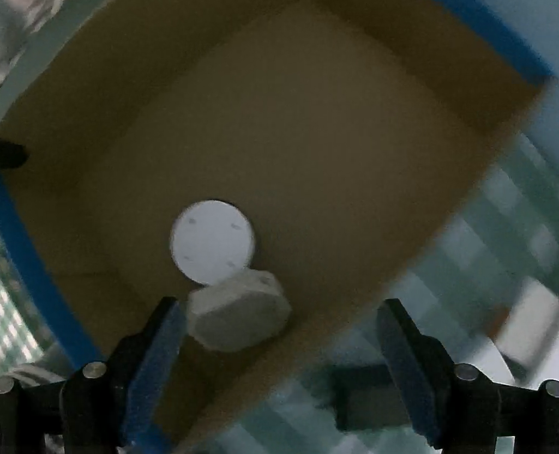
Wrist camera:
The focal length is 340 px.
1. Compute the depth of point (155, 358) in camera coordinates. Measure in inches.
3.3 inches or so.
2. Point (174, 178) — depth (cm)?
Somewhere near 25.0 centimeters.
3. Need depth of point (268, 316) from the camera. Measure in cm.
Close to 21.5 centimeters.
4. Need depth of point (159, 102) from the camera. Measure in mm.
Roughly 249 millimeters from the viewpoint.
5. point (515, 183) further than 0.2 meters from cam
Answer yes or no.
Yes
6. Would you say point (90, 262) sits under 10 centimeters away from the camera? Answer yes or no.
No
